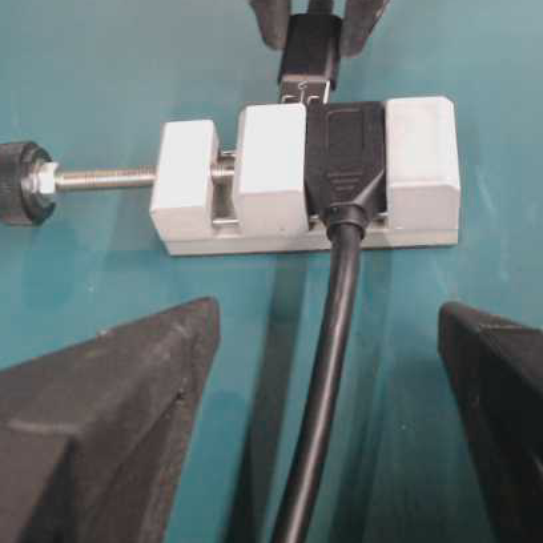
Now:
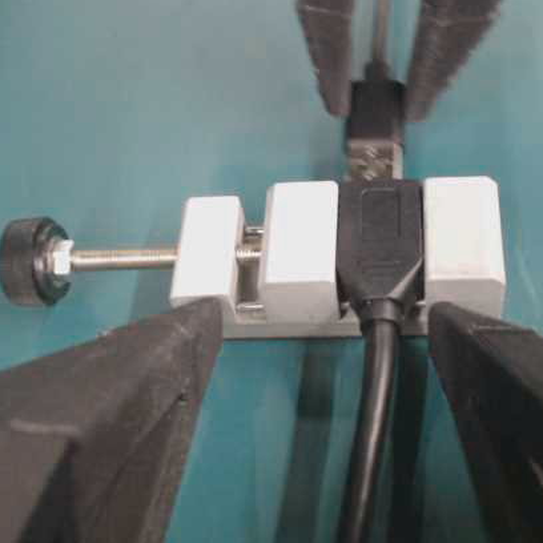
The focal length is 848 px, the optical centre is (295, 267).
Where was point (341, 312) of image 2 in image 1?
[310, 224]
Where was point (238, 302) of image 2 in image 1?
[214, 217]
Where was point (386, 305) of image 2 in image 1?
[351, 210]
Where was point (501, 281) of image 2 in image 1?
[456, 188]
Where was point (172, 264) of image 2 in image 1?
[151, 183]
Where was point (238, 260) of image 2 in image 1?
[213, 178]
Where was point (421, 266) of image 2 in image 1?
[383, 176]
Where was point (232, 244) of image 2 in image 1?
[207, 163]
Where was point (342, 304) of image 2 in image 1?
[311, 216]
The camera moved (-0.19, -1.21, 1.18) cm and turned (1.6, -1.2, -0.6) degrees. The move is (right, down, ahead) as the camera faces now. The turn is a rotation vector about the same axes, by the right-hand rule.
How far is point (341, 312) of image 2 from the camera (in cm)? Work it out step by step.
Same point in image 1: (310, 224)
Lens distortion: small
Without the rotation = (310, 224) rotated by (-1.6, 1.2, 0.6) degrees = (328, 248)
Disparity in y = 248 − 312 = -64 px
Pixels from centre = 248 − 267 = -19 px
Depth = (focal length × move down − pixels from centre × move ahead) / disparity = (848 × (-1.21) − (-19) × 1.18) / (-64) = (-1026.08 − (-22.42)) / (-64) = -1003.66 / (-64) = 15.7 cm
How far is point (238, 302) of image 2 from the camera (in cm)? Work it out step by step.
Same point in image 1: (214, 217)
Lens distortion: small
Without the rotation = (214, 217) rotated by (-1.6, 1.2, 0.6) degrees = (232, 240)
Disparity in y = 240 − 302 = -62 px
Pixels from centre = 240 − 267 = -27 px
Depth = (focal length × move down − pixels from centre × move ahead) / disparity = (848 × (-1.21) − (-27) × 1.18) / (-62) = (-1026.08 − (-31.86)) / (-62) = -994.22 / (-62) = 16.0 cm
